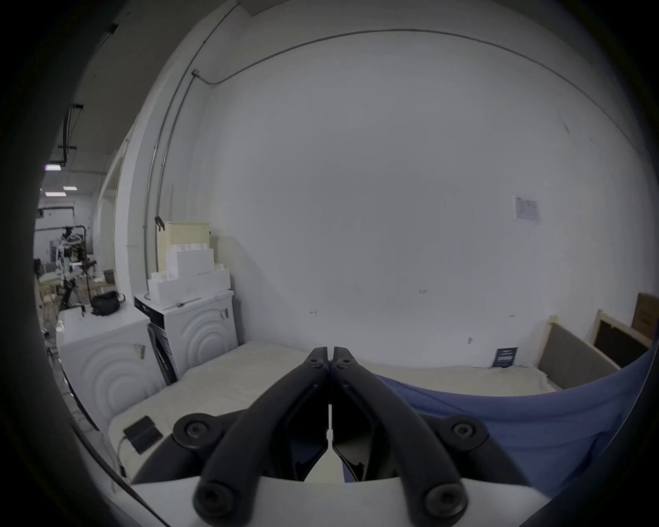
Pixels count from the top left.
Camera-to-pixel 243,160 range, in centimetres? Tell me briefly.
Somewhere near 129 centimeters.
Camera-to-pixel 275,309 range, in centimetres? Tell me briefly.
Somewhere near 131 centimeters.
Camera-to-pixel 309,109 range, in centimetres? Tell me briefly.
Somewhere near 107 centimeters.
Camera-to-pixel 226,319 range, in centimetres? Tell me briefly.
Somewhere near 121 centimeters.
Camera-to-pixel 465,315 range, in centimetres? Tell me briefly.
Somewhere near 90 centimeters.
Camera-to-pixel 434,374 range, in centimetres? Tell me briefly.
Somewhere near 87 centimeters.
What's the distance to pixel 488,320 from the camera position, in centimetres? Tell me briefly.
Roughly 85 centimeters.
